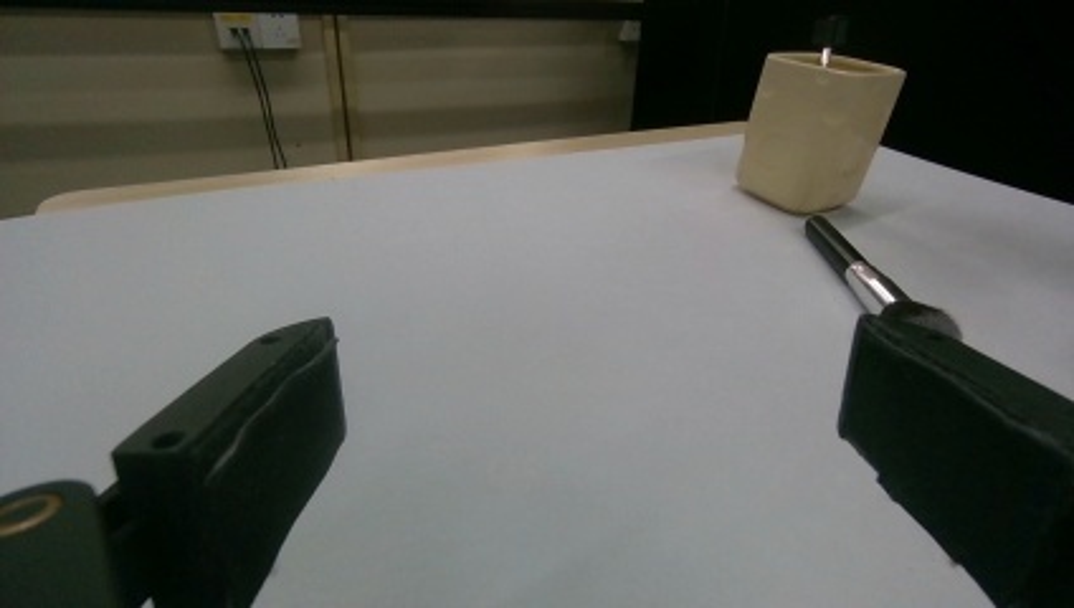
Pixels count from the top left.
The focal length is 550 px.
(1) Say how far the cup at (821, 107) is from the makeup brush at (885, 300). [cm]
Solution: 16.4 cm
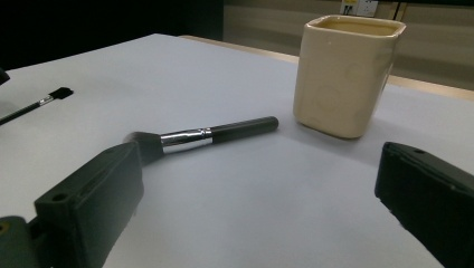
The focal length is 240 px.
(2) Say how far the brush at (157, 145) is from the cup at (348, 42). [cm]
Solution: 19.4 cm
